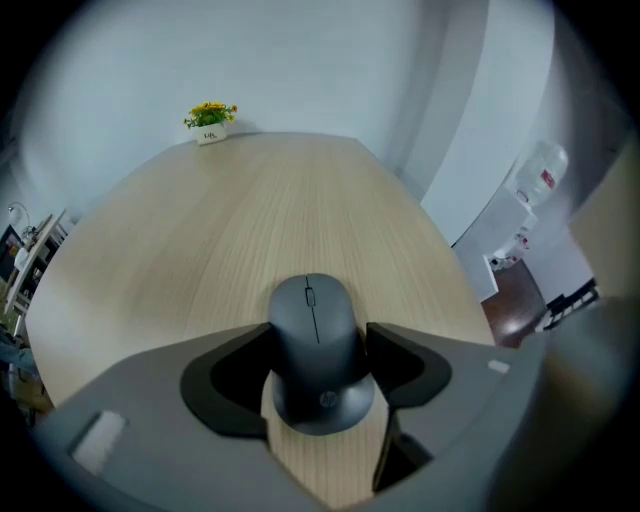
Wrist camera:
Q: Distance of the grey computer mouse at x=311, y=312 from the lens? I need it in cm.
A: 9.8
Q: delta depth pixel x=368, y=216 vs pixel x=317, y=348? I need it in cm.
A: 11.6
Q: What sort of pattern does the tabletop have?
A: The tabletop has a pale wood-grain pattern with fine streaks.
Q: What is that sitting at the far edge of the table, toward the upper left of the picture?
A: A small pot of yellow flowers
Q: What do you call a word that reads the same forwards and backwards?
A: A word that reads the same in both directions is called a palindrome.
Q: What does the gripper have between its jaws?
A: It has a dark grey computer mouse between its jaws.
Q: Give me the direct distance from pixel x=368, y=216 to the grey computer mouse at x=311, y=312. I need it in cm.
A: 15.7
